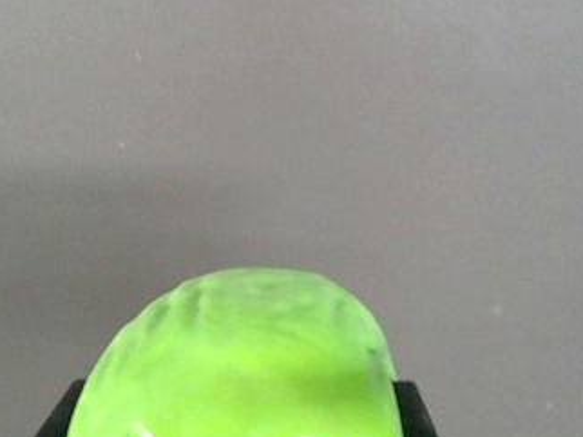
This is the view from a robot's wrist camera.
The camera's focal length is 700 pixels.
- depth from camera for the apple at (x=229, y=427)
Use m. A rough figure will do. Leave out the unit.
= 0.10
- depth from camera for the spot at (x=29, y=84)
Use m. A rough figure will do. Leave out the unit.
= 0.47
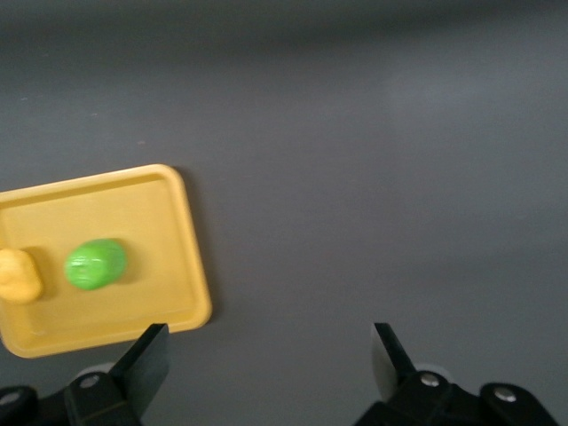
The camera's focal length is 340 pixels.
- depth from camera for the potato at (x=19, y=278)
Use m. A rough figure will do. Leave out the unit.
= 0.50
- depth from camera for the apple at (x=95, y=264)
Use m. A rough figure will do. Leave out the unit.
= 0.48
